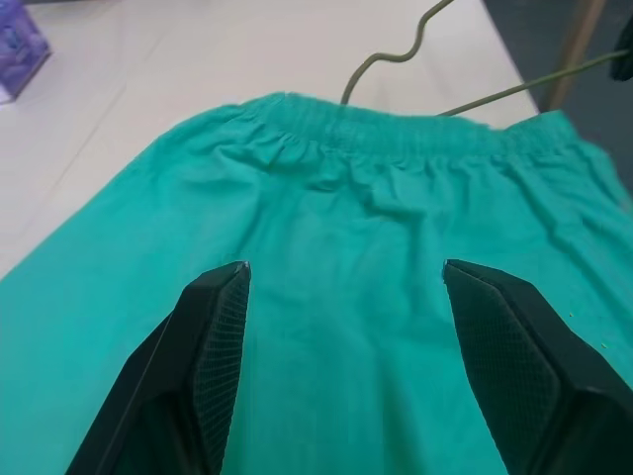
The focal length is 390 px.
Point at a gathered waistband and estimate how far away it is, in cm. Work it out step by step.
Position in the image: (346, 128)
Edges: (261, 119), (577, 140)
Apparent size = sqrt((577 - 261)**2 + (140 - 119)**2) = 317 px
Actual size ~ 20.4 cm
Depth = focal length * actual size / apparent size = 390 * 20.4 / 317 = 25.1 cm
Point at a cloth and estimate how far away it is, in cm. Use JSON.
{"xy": [346, 203], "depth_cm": 23.5}
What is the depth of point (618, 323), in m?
0.178
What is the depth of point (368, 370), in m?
0.164
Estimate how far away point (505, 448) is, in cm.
7.3
